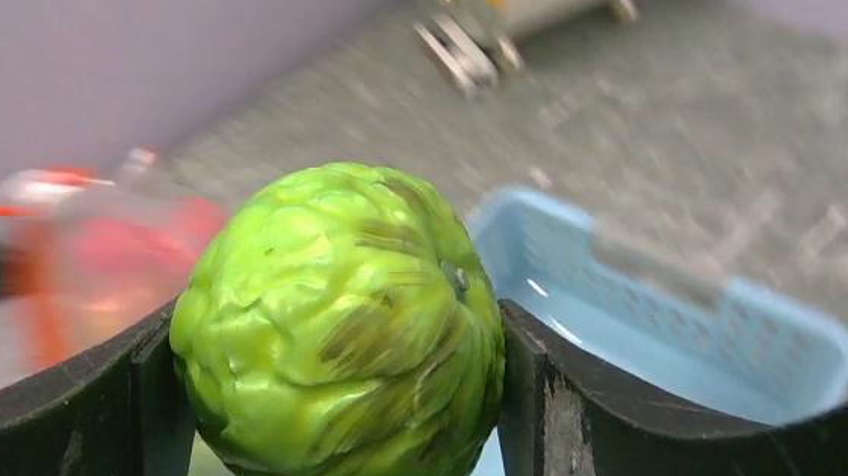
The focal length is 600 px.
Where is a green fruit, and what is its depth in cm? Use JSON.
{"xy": [336, 334], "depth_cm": 9.8}
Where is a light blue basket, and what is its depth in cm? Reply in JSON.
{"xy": [732, 346], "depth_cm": 34.3}
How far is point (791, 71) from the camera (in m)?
0.496
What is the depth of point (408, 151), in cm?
56.2
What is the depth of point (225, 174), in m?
0.616
